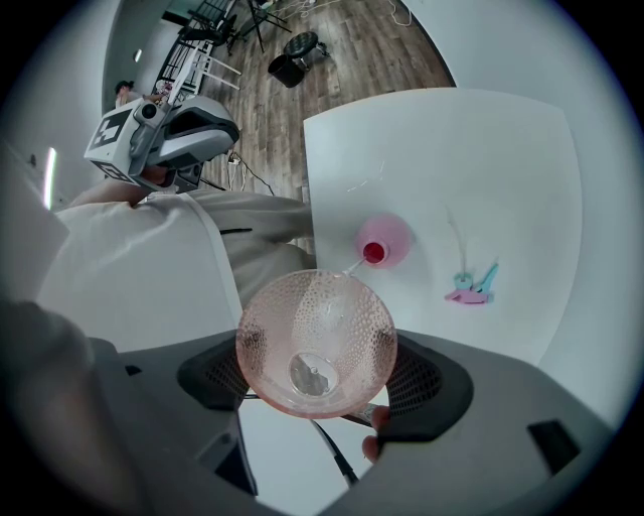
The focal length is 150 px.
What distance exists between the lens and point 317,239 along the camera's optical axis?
0.342 metres

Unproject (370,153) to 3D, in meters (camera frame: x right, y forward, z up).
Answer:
(0.095, 0.244, 0.194)

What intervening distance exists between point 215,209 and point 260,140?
5.431 feet

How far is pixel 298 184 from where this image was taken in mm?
1235

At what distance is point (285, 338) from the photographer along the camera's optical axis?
0.246ft

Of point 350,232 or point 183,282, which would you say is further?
point 350,232

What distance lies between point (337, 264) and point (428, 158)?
267 millimetres

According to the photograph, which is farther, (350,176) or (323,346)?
(350,176)

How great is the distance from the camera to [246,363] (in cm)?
6.2

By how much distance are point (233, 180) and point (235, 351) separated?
2.147 m

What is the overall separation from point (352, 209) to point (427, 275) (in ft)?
0.615

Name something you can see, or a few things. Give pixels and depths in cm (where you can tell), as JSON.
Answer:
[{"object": "pink container", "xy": [383, 243]}, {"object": "white table", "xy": [503, 172]}, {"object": "pink dimpled cup", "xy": [315, 341], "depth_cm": 7.6}]

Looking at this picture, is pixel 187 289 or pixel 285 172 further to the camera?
pixel 285 172

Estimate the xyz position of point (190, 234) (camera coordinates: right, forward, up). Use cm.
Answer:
(-18.4, 17.8, 3.4)

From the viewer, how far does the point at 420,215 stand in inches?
9.03

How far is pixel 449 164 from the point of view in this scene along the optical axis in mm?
184

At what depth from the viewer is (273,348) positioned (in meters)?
0.072

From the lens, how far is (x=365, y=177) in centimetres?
26.1
